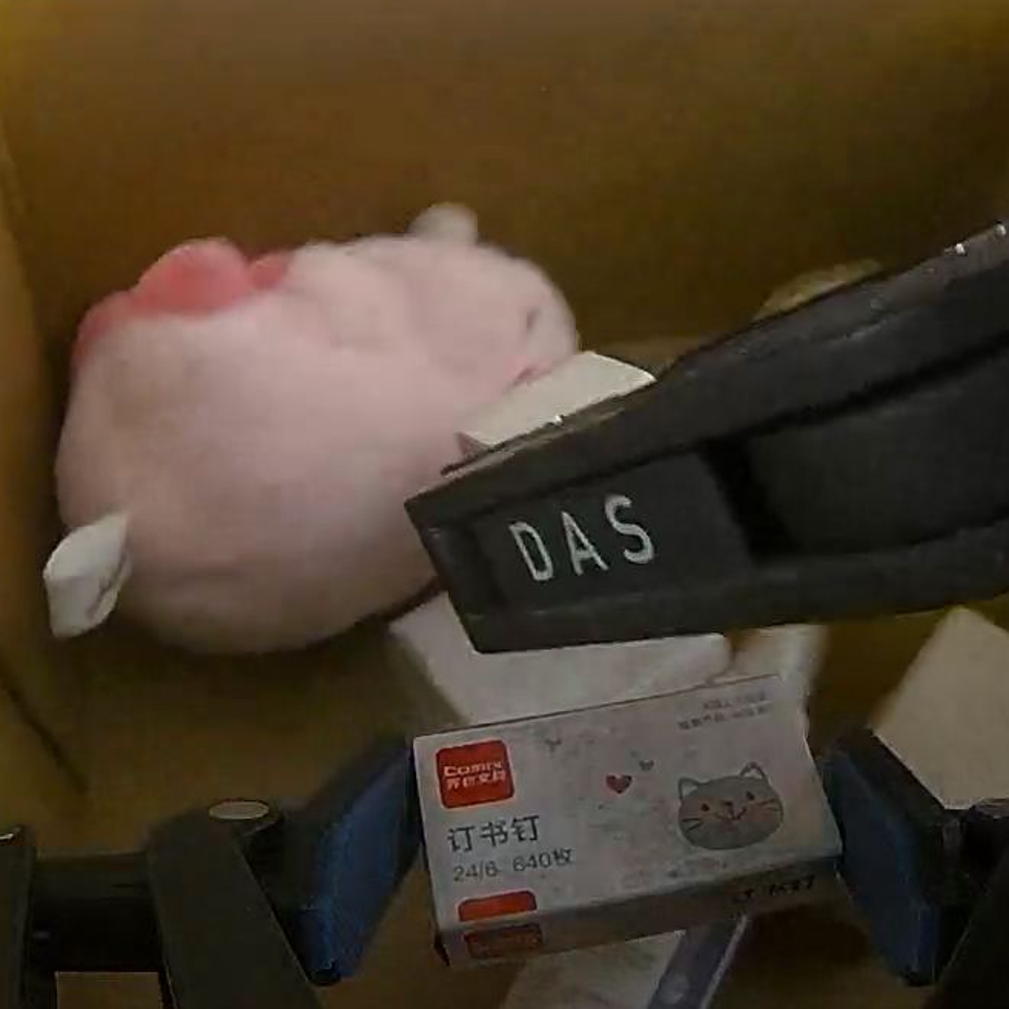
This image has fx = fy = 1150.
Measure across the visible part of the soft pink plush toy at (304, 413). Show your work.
Real size ≈ 6.5 cm
Opposite edges: (281, 254), (336, 631)
Size in the image = √((336 - 281)² + (631 - 254)²) = 381 px
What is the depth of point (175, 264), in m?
0.17
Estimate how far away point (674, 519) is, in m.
0.09
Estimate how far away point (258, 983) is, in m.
0.07
